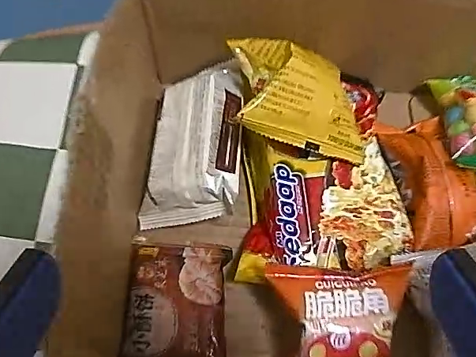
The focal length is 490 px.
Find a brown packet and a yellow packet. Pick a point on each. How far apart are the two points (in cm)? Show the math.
Brown packet: pixel (176, 310), depth ≈ 26.9 cm
Yellow packet: pixel (297, 100), depth ≈ 27.9 cm
Offset across the image ≈ 14.2 cm
Depth offset = 27.9 − 26.9 = 1.0 cm
Total distance = √(offset across the image² + depth offset²) = √(14.2² + 1.0²) = 14.2 cm
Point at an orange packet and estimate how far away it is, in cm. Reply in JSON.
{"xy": [432, 195], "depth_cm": 29.4}
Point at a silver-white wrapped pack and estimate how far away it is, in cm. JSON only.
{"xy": [196, 155], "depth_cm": 29.4}
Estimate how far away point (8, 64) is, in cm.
37.9
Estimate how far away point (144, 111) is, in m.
0.330
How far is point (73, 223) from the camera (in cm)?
22.3
